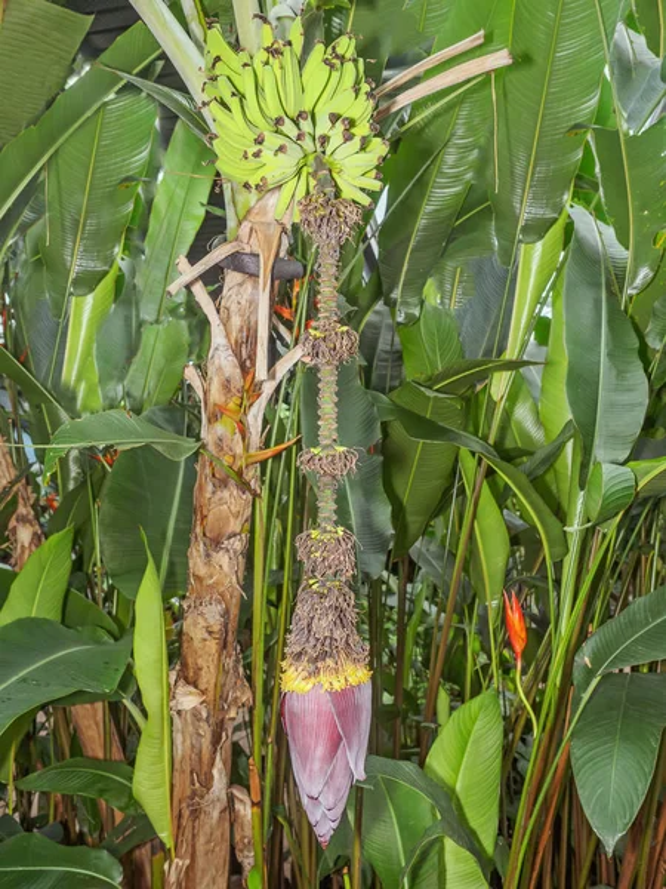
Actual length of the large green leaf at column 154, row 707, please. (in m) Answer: 0.59 m
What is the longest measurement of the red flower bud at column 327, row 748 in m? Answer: 0.24 m
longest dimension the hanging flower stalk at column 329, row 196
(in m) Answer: 1.30 m
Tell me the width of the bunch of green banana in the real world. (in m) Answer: 0.31 m
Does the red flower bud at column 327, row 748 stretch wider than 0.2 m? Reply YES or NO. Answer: NO
